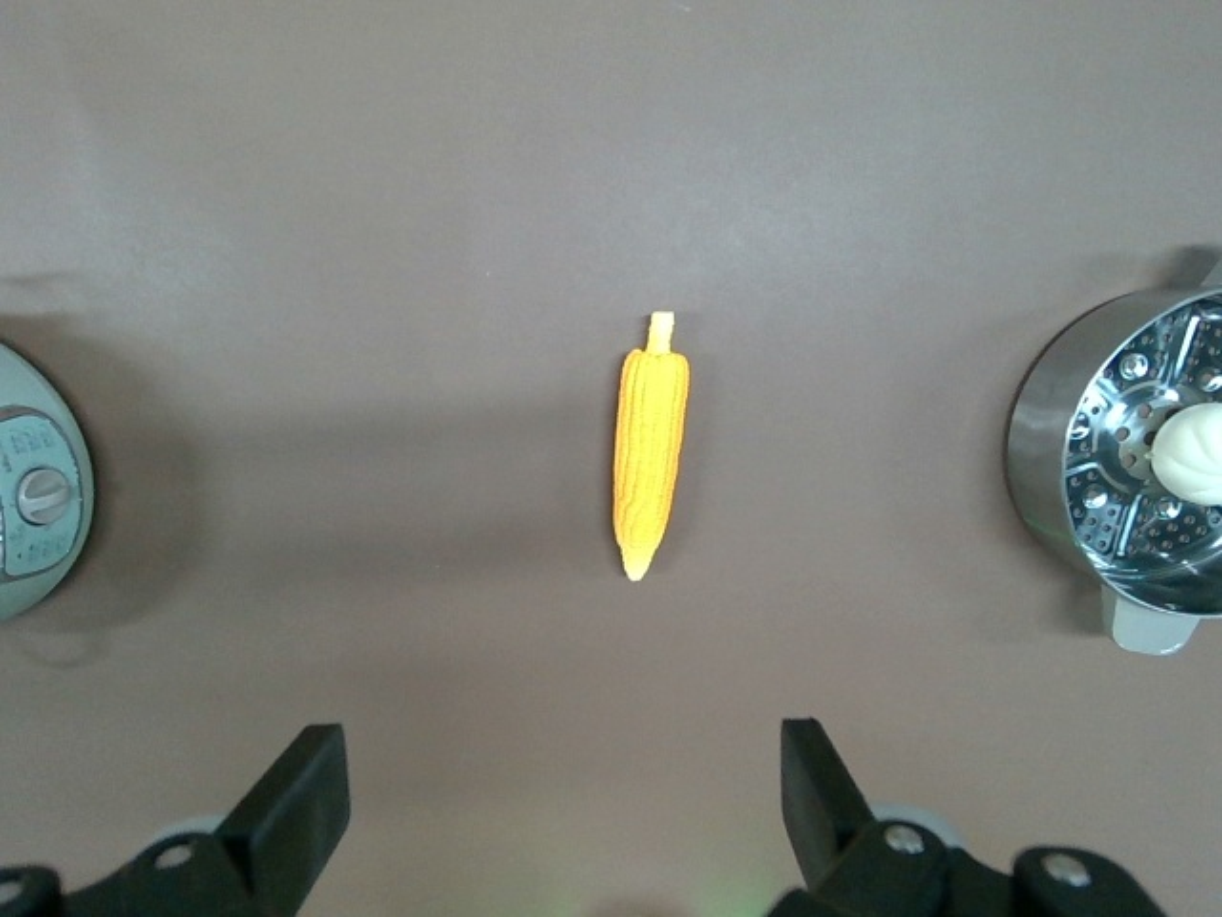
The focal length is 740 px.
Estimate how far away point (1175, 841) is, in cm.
66.1
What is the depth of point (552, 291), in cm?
56.4
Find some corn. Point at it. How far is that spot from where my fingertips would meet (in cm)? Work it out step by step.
Where the fingertips would meet: pixel (567, 730), depth ≈ 16.4 cm
Corn: pixel (650, 446), depth ≈ 55.2 cm
Forward = object depth - fingertip depth = 55.2 - 16.4 = 38.8 cm
Right of the fingertips ≈ 3.6 cm
Down from the fingertips ≈ -7.1 cm
Total distance = sqrt(forward^2 + right^2 + down^2) = sqrt(38.8^2 + 3.6^2 + (-7.1)^2) = 39.6 cm
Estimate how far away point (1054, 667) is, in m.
0.63
